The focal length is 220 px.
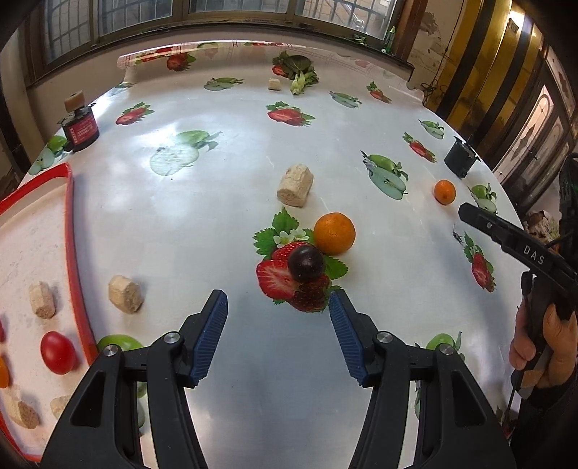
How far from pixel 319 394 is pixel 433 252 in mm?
194

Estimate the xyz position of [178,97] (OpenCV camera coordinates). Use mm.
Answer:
(-185, -260, 326)

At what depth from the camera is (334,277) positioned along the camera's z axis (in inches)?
6.96

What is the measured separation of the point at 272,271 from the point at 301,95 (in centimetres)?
37.7

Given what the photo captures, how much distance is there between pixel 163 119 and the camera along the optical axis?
0.28 metres

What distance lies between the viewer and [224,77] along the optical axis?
15.83 inches

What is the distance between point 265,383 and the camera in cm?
12.5

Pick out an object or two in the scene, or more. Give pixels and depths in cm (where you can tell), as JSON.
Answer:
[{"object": "orange", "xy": [334, 233], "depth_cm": 16.9}, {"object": "real green fruit", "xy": [116, 342]}, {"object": "red tomato", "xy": [57, 352]}, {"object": "dark plum", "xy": [306, 262], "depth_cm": 15.8}, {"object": "dark jar", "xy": [80, 127]}, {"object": "red-rimmed tray", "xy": [71, 261]}]

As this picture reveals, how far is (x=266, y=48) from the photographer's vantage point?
39.5 centimetres

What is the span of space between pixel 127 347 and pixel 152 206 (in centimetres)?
12.9

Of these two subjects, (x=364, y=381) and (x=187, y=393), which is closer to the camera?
(x=364, y=381)

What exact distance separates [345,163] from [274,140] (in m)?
0.10

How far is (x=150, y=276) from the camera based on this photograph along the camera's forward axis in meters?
0.15

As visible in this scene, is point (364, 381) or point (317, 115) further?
point (317, 115)

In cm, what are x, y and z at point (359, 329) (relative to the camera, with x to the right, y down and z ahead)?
(3.4, 3.8, 8.2)

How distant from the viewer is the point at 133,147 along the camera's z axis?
23.5cm

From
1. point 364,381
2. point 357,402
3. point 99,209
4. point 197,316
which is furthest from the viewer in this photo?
point 99,209

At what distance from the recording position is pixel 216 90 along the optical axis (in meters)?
0.35
